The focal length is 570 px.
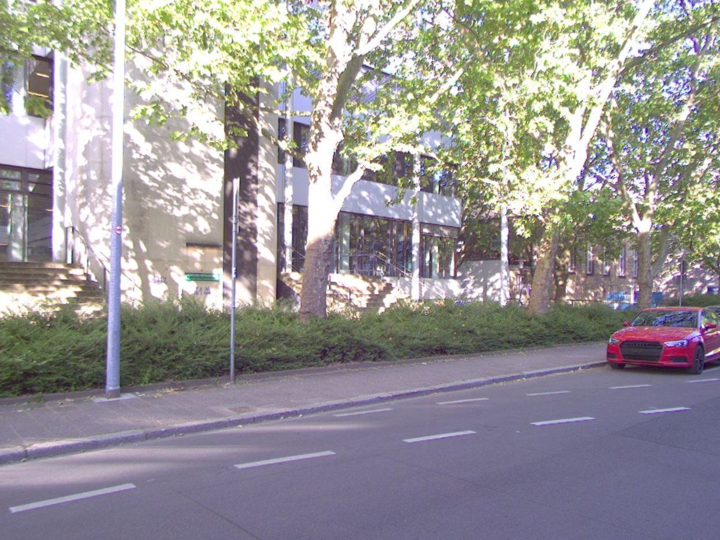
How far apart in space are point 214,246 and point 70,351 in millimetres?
10451

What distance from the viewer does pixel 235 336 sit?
925cm

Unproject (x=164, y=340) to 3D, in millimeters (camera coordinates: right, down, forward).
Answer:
(-3140, 1095, 8870)

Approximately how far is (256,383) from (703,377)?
28.5 feet

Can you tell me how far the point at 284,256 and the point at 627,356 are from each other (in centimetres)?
1207

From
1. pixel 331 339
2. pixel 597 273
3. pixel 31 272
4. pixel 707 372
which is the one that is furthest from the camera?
pixel 597 273

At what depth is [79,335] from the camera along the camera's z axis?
8323 mm

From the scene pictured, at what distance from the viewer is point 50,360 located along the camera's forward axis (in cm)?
756

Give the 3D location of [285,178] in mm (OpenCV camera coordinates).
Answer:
(-2839, -3319, 21468)

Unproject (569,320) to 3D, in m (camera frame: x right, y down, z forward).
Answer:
(6.22, 1.48, 17.63)

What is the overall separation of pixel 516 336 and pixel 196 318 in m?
9.01

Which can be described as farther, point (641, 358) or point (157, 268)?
point (157, 268)

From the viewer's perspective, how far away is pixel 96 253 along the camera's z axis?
15.9m

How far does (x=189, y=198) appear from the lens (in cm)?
1751

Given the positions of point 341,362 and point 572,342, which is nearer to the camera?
point 341,362

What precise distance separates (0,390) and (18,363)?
39 centimetres

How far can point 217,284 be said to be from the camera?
59.4 feet

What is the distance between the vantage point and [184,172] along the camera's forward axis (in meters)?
17.4

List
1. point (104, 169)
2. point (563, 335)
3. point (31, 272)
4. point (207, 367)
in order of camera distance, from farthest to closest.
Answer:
point (563, 335) → point (104, 169) → point (31, 272) → point (207, 367)

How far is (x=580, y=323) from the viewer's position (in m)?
17.8

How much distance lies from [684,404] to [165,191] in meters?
14.1

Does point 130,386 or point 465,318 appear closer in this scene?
point 130,386

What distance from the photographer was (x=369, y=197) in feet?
98.4
